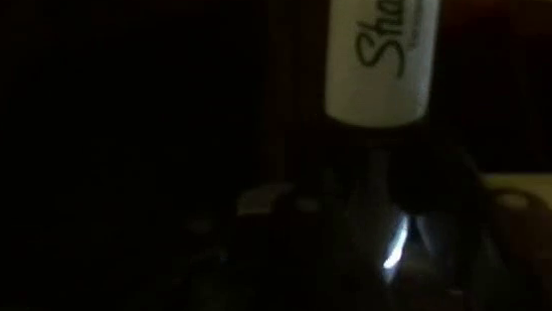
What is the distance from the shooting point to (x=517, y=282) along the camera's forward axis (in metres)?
0.107

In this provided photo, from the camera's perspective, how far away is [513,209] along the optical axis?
13.0cm

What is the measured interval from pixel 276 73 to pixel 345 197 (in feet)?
0.972

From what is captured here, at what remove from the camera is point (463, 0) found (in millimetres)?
490

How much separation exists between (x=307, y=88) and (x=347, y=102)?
0.939 ft

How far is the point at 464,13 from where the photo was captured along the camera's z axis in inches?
19.80

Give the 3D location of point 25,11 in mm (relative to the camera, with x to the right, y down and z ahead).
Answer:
(-164, -94, 469)

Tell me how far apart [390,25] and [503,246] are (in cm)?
4.9

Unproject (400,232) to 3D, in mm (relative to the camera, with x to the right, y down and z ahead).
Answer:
(27, 16, 165)

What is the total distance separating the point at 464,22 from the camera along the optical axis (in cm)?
51.1

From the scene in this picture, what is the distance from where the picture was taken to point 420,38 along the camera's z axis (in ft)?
0.478

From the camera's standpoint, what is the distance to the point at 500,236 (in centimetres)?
12.1

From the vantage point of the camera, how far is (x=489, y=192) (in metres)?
0.135

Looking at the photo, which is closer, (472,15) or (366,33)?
(366,33)

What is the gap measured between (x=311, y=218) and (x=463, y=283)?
3.5 centimetres

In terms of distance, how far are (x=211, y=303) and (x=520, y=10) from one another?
0.438 meters

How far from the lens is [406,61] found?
0.147m

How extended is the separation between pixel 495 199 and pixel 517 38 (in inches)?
16.68

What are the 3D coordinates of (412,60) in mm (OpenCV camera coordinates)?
(27, -19, 147)
